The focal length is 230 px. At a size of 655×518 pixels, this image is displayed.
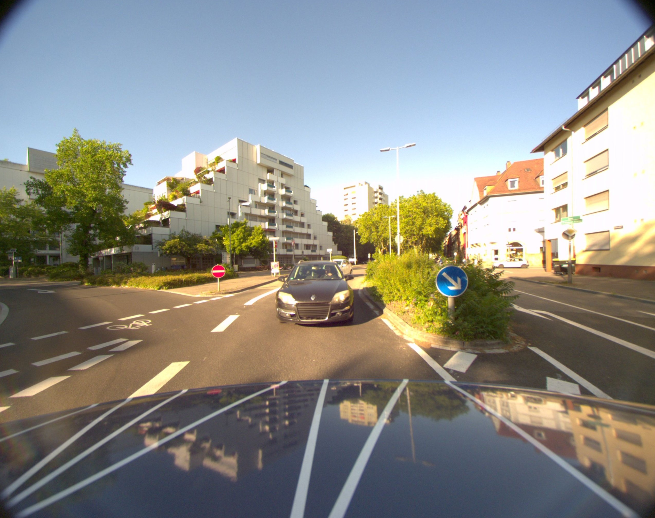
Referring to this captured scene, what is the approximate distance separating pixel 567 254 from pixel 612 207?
564 cm

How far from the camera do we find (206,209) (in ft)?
136

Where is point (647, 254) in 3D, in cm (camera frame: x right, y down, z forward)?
(1806, -26, 1335)

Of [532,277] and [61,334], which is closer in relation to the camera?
[61,334]

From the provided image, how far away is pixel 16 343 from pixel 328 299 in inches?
270

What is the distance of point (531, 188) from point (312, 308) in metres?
46.6

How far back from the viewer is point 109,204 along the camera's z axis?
96.9 ft

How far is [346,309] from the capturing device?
4.91 m

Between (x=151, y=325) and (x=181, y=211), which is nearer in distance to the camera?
(x=151, y=325)

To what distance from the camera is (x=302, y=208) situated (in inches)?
2386

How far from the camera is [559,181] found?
21.2 m

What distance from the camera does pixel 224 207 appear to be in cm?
4397

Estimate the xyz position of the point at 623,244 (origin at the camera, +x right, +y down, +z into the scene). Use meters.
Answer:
(18.57, -0.92, 14.84)

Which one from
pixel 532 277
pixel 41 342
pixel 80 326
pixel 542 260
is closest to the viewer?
pixel 41 342

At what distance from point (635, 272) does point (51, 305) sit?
30227mm

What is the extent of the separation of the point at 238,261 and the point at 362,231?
1104 inches

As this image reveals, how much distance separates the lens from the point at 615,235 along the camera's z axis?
15401mm

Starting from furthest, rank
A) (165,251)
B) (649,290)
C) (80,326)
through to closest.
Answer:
(165,251)
(649,290)
(80,326)

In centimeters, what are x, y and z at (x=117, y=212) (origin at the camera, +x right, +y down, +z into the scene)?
(-2737, -604, 3052)

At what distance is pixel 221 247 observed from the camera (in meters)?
36.6

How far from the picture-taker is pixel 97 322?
669cm

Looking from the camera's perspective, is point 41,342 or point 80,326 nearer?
point 41,342

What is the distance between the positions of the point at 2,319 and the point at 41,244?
55389mm
